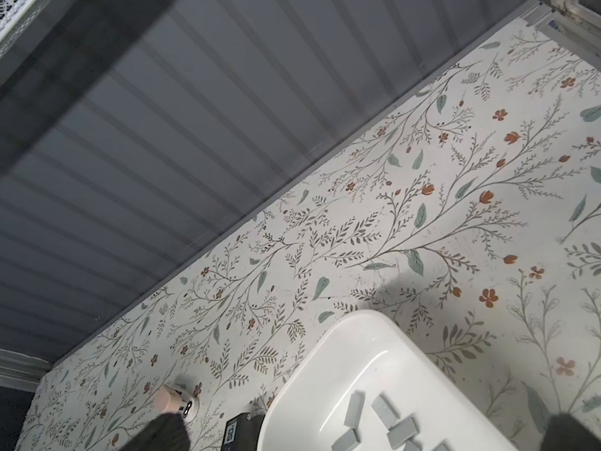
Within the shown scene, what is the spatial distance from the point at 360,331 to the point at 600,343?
190 millimetres

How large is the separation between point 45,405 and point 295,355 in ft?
2.063

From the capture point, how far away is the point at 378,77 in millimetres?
549

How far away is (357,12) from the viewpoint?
487mm

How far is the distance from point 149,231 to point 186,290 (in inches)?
4.95

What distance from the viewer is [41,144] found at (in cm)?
58.9

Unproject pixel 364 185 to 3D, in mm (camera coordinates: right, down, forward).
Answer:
(90, -51, 500)

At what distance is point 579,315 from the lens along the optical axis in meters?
0.252

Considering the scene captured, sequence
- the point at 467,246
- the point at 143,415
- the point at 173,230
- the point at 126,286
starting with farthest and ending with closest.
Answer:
the point at 126,286 > the point at 173,230 > the point at 143,415 > the point at 467,246

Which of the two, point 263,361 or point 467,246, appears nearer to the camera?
point 467,246

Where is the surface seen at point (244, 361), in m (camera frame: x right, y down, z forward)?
(-0.067, 0.162, 0.489)

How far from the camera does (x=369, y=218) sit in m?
0.463

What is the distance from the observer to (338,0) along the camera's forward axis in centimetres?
47.8

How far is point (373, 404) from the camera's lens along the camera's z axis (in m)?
0.331

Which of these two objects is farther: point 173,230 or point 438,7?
point 173,230

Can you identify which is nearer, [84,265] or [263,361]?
[263,361]

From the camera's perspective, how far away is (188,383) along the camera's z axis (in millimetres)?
544

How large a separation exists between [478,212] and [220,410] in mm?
379

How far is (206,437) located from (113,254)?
0.398 metres

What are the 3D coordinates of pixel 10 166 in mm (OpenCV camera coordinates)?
(-404, -79, 608)

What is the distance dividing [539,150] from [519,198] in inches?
2.23

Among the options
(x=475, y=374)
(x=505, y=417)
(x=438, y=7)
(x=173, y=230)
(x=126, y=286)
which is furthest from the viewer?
(x=126, y=286)

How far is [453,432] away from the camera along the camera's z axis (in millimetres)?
275
